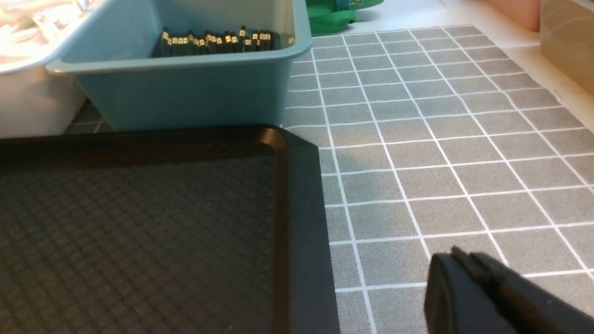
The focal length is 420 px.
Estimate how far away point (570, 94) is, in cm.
46.2
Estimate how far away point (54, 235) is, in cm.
32.6
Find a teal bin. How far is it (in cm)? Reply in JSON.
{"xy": [185, 92], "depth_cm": 37.9}
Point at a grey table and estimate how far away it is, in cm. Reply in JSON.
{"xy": [440, 139], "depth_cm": 40.8}
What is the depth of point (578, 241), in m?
0.306
